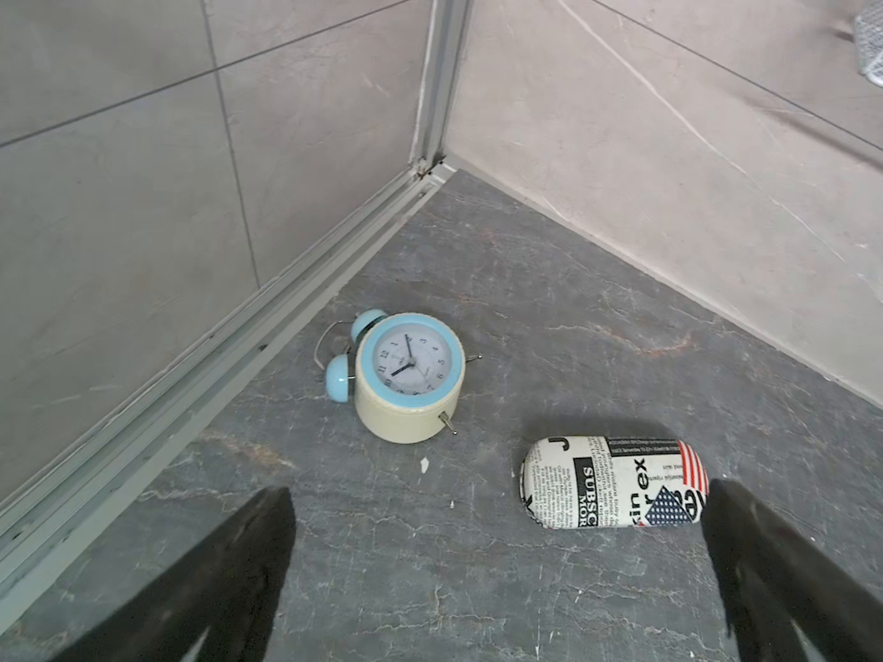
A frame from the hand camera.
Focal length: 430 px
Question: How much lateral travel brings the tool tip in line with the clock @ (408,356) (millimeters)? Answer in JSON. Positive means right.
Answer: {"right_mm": -70}

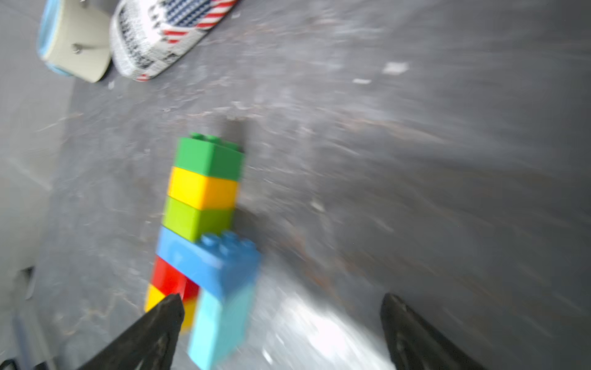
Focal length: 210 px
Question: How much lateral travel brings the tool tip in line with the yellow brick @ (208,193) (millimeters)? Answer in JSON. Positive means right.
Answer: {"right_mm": -49}

